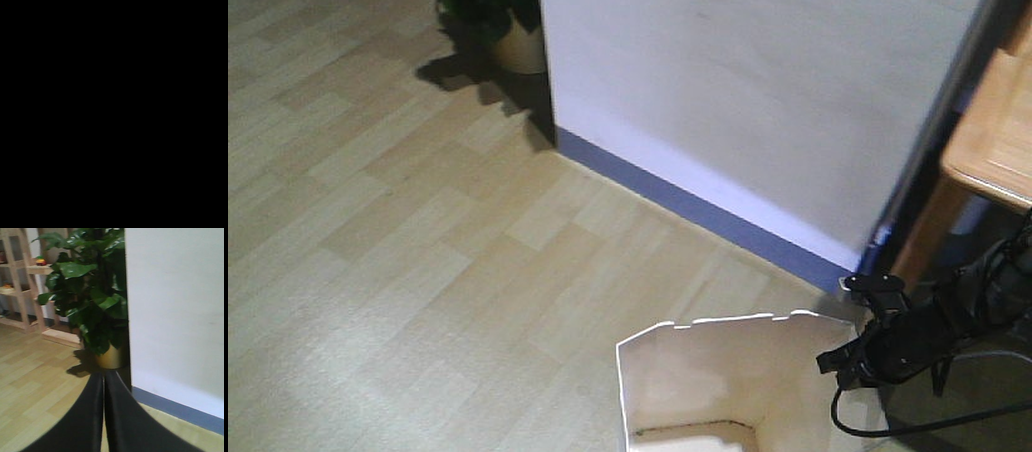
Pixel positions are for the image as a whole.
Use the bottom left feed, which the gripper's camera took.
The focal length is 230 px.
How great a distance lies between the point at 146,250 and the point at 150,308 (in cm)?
29.3

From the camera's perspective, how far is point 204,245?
971mm

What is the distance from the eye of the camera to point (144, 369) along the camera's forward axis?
143.0cm

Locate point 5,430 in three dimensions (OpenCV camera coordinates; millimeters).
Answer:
(-635, 542, 1403)

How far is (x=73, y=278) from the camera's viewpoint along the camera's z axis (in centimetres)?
152.2

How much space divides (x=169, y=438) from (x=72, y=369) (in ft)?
6.460

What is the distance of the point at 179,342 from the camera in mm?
1214

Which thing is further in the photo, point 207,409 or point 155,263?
point 207,409

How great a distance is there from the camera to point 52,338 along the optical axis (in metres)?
2.525

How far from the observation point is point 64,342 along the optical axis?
96.00 inches

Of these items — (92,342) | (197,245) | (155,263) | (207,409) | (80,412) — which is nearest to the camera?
(80,412)

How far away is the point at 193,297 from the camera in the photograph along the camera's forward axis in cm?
108.1

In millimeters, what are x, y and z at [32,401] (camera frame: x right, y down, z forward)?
(-558, 431, 1640)

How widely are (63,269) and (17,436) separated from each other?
100.9cm

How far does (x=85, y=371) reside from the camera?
1.939 m

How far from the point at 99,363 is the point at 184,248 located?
1.173 m

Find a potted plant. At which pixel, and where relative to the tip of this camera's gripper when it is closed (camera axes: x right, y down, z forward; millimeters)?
(93, 289), offset (-106, -340, 1305)

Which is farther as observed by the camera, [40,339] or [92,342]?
[40,339]
